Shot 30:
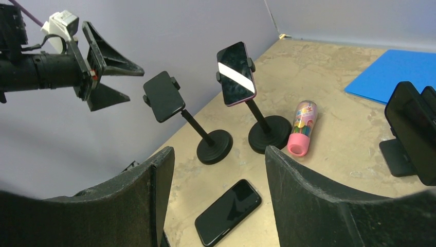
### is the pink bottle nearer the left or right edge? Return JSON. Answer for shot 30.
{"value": "right"}

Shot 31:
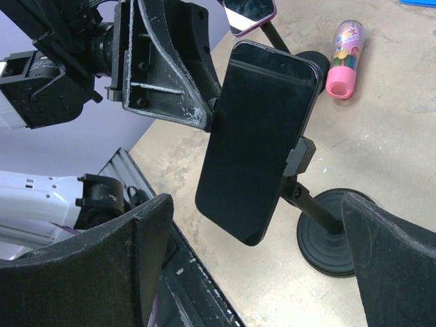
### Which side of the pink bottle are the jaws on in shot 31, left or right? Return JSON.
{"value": "left"}

